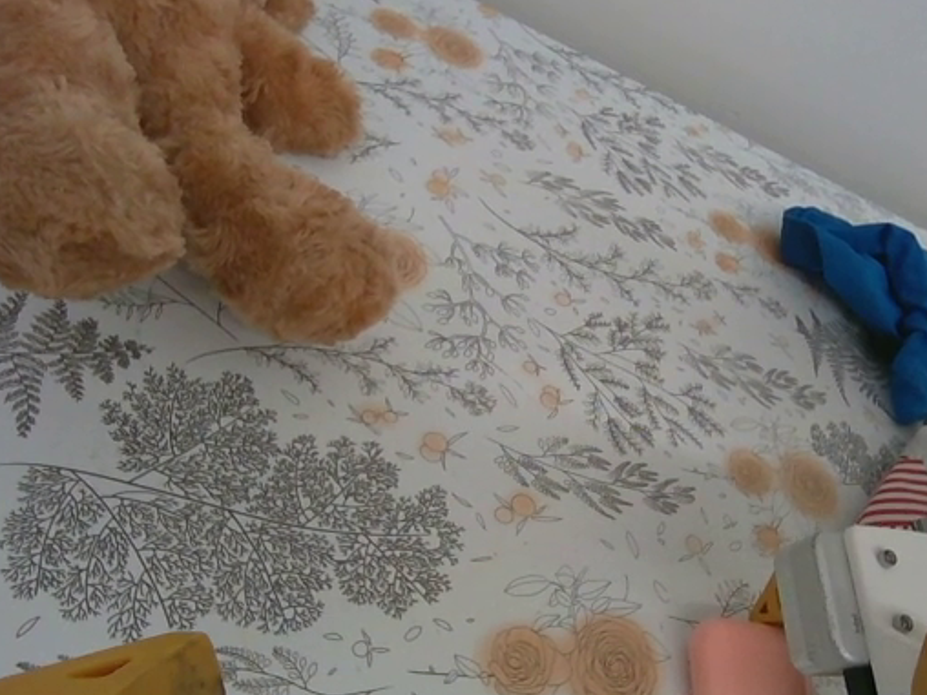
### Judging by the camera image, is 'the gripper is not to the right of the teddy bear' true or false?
false

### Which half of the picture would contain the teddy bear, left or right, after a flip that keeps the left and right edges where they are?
left

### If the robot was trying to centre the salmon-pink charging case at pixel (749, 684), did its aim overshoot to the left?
yes

